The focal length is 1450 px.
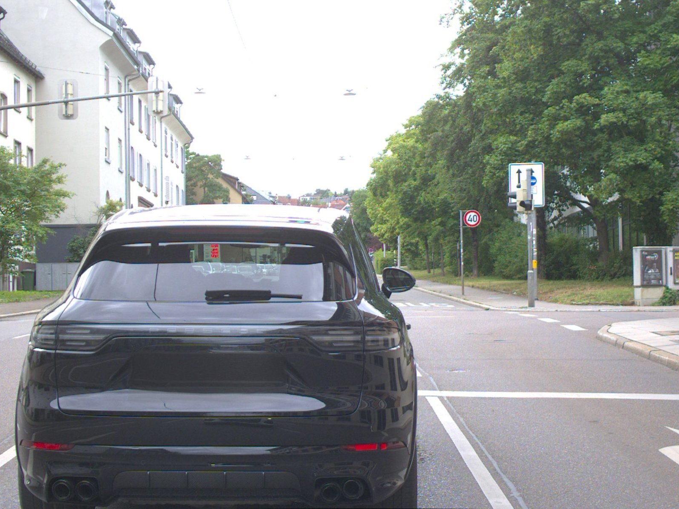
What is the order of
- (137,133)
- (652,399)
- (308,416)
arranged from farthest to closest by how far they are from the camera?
(137,133) → (652,399) → (308,416)

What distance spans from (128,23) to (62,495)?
6945 cm

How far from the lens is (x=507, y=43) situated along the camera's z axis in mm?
51150

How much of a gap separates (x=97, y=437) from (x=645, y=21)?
39.1 metres

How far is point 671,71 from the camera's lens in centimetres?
4197

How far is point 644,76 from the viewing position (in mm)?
42133

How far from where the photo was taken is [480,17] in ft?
174

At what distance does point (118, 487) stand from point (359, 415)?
44.1 inches

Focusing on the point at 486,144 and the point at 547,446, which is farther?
the point at 486,144

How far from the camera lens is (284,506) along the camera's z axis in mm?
6486

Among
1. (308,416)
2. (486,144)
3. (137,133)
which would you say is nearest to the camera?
(308,416)

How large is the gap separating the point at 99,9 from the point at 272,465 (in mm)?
64375

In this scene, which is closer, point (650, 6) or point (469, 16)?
point (650, 6)

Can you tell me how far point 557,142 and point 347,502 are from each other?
36.5 meters

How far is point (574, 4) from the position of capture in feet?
140

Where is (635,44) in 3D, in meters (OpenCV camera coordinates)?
(8.40, -5.92, 41.17)

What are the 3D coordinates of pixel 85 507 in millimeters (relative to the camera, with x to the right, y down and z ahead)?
(-1145, 1138, 6578)

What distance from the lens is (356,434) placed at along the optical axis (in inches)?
256

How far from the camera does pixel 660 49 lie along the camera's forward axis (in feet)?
144

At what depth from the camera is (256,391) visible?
643cm

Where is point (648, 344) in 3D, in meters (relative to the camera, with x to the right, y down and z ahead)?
(4.17, 1.21, 19.63)

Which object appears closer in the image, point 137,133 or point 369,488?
point 369,488

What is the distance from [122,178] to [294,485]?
215 ft
